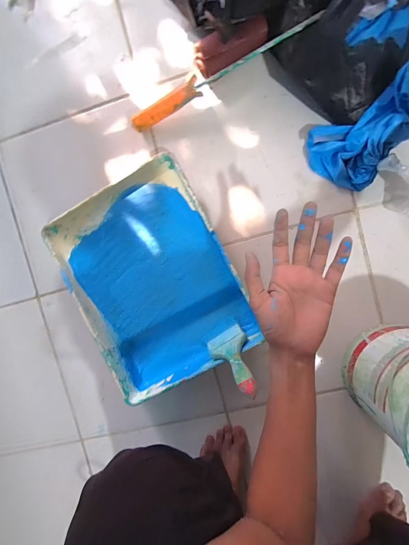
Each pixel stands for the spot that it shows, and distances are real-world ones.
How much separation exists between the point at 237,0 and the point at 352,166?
294mm

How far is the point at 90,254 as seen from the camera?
0.492 m

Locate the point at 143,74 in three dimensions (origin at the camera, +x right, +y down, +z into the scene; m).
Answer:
(-0.115, -0.372, 0.519)

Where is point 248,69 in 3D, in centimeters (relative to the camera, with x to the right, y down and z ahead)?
(7.8, -35.7, 48.7)

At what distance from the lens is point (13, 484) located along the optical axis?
0.714 metres

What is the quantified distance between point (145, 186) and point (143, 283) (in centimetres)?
17.7

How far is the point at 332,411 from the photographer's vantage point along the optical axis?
49.4 centimetres

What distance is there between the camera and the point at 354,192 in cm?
47.8

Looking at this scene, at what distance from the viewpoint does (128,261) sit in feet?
1.635

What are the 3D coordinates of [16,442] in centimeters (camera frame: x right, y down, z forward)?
(-52.5, 47.5, 71.3)

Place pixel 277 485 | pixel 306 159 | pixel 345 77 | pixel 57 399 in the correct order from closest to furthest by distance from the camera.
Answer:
pixel 277 485 → pixel 345 77 → pixel 306 159 → pixel 57 399

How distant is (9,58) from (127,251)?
0.539 m

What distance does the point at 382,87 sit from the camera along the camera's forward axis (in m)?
0.423

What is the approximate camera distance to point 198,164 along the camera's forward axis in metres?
0.505

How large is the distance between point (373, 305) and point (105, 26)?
72.0 cm

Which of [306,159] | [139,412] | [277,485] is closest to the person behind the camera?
[277,485]

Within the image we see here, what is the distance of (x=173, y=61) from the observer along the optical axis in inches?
20.10

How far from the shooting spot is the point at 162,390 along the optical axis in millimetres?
439

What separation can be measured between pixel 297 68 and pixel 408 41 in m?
0.153

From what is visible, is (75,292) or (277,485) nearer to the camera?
(277,485)

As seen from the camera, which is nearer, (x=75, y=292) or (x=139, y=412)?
(x=75, y=292)

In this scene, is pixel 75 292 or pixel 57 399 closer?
pixel 75 292

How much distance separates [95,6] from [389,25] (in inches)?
19.92
